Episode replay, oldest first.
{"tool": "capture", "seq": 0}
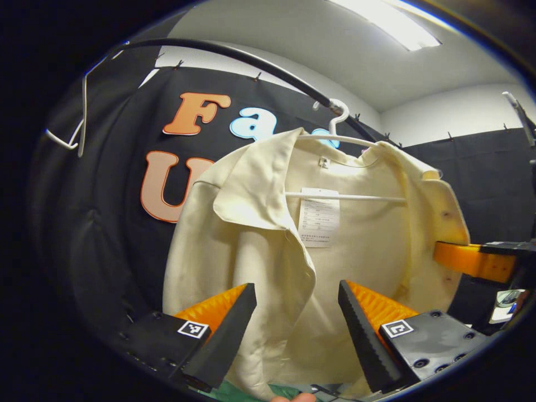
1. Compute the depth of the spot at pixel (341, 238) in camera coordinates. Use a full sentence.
The range from the camera to the spot at pixel (341, 238) is 22.3 cm.
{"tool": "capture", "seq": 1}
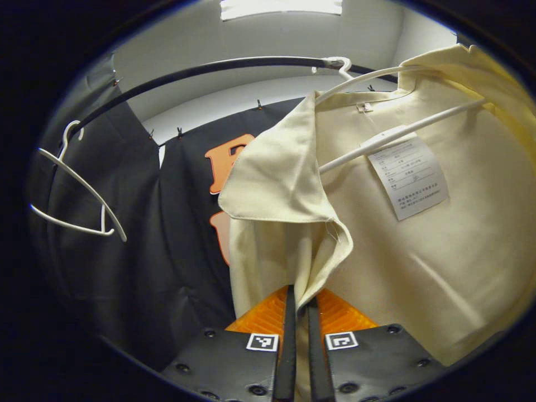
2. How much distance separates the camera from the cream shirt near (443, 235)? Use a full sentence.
The camera sees the cream shirt near (443, 235) at a depth of 9.0 cm.
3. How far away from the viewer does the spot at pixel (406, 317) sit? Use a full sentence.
The camera is separated from the spot at pixel (406, 317) by 8.5 cm.
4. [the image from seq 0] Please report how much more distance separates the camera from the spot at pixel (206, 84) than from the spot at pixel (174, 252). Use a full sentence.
Measured from the camera, the spot at pixel (206, 84) sits behind the spot at pixel (174, 252) by 50.6 cm.
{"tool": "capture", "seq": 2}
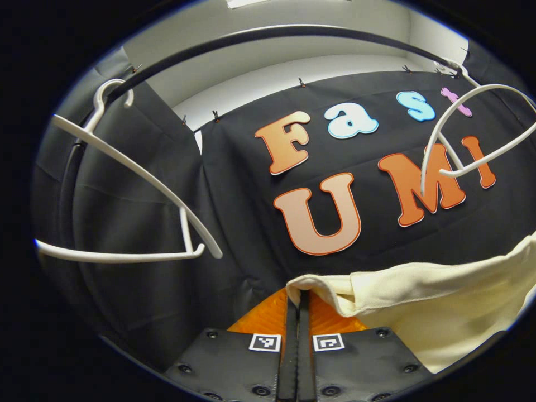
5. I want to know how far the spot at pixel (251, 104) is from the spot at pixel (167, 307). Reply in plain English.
Straight-line distance, the spot at pixel (251, 104) to the spot at pixel (167, 307): 109.5 cm.
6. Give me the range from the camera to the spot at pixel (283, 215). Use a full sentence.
The spot at pixel (283, 215) has a depth from the camera of 67.0 cm.
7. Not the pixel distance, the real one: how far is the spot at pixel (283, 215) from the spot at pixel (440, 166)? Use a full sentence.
The estimated distance from the spot at pixel (440, 166) to the spot at pixel (283, 215) is 65.4 cm.
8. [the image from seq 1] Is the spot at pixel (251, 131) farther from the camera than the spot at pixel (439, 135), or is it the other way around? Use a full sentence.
Comparing how far the spot at pixel (251, 131) and the spot at pixel (439, 135) are from the camera, the farther is the spot at pixel (251, 131).
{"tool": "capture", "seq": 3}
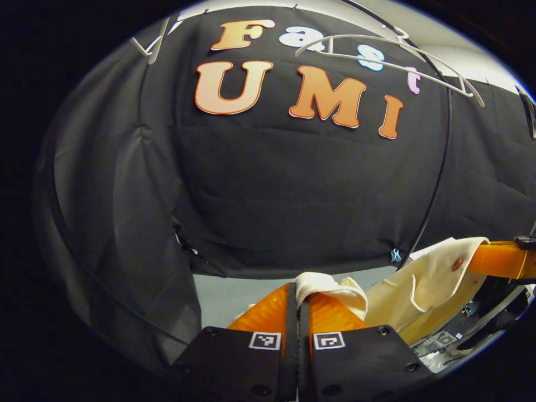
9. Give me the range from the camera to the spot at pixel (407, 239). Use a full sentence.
Relative to the camera, the spot at pixel (407, 239) sits at a depth of 91.2 cm.
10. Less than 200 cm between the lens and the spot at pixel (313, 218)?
Yes
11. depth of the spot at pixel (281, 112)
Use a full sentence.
From the viewpoint of this photo, the spot at pixel (281, 112) is 59.7 cm away.
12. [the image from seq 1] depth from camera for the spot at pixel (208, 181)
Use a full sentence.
The distance from the camera to the spot at pixel (208, 181) is 81.8 cm.
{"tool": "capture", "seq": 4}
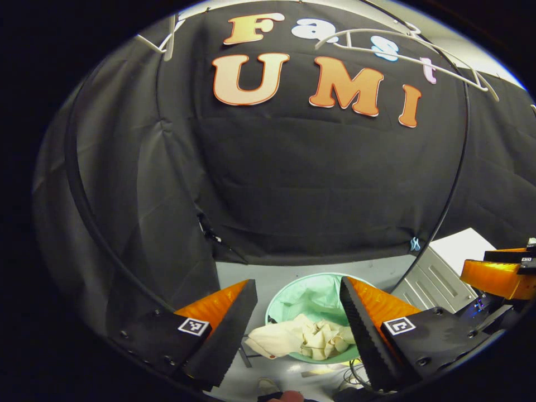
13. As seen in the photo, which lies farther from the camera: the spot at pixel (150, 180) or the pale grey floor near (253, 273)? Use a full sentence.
Of the spot at pixel (150, 180) and the pale grey floor near (253, 273), the more remote from the camera is the pale grey floor near (253, 273).
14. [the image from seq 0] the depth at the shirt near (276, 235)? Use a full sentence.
The range from the camera to the shirt near (276, 235) is 23.2 cm.
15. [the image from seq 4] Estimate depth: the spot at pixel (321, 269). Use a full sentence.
From where the picture was taken, the spot at pixel (321, 269) is about 94.8 cm away.
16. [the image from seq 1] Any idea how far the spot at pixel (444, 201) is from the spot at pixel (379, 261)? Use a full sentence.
The segment joining the spot at pixel (444, 201) and the spot at pixel (379, 261) has a length of 8.7 cm.
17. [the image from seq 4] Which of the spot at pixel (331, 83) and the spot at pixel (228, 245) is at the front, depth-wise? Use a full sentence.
The spot at pixel (331, 83) and the spot at pixel (228, 245) differ in depth, and the closer of them is the spot at pixel (331, 83).
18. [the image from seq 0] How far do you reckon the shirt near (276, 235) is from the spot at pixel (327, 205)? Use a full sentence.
Going straight from the shirt near (276, 235) to the spot at pixel (327, 205) covers 8.0 cm.
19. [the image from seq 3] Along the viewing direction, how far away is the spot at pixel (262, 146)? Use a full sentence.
The camera sees the spot at pixel (262, 146) at a depth of 64.6 cm.
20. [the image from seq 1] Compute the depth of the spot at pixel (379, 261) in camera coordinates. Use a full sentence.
The spot at pixel (379, 261) has a depth from the camera of 12.1 cm.
